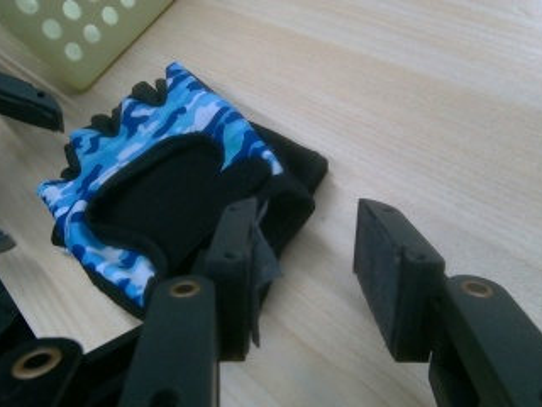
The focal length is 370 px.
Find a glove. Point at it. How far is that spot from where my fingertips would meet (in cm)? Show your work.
Where the fingertips would meet: pixel (302, 225), depth ≈ 11.2 cm
Glove: pixel (173, 158), depth ≈ 14.2 cm
Forward = object depth − fingertip depth = 14.2 − 11.2 = 3.0 cm
Right of the fingertips ≈ -4.7 cm
Down from the fingertips ≈ -2.4 cm
Total distance = √(forward² + right² + down²) = √(3.0² + (-4.7)² + (-2.4)²) = 6.1 cm
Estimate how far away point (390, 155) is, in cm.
14.5
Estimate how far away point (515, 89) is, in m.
0.14
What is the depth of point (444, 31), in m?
0.16
